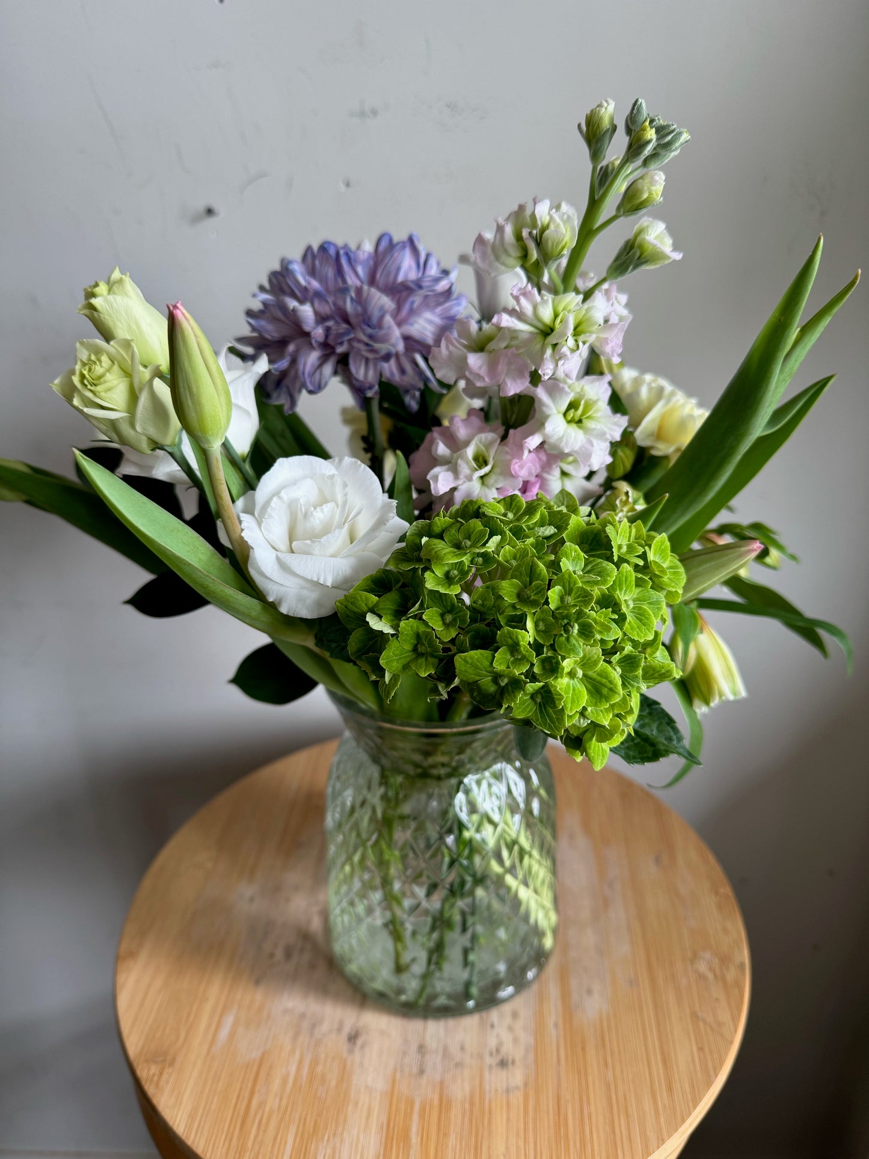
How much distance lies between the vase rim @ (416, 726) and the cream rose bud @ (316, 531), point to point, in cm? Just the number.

12.2

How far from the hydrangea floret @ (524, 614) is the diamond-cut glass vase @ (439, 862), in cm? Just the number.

21.9

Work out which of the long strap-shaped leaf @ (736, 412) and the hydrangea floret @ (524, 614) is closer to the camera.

hydrangea floret

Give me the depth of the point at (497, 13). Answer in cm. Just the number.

69.1

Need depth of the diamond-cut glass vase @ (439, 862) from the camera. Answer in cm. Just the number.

63.7

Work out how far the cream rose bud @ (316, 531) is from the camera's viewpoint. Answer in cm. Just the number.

50.5

